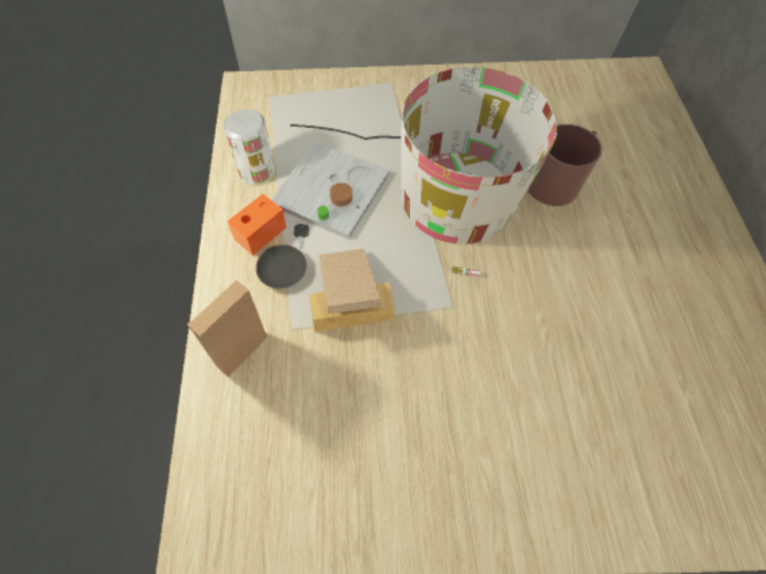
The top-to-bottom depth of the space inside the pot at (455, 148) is 18 cm.
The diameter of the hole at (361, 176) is 5 cm.
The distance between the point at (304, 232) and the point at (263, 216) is 8 cm.
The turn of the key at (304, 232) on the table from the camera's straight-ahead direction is 4°.
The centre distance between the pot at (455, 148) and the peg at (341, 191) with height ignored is 20 cm.
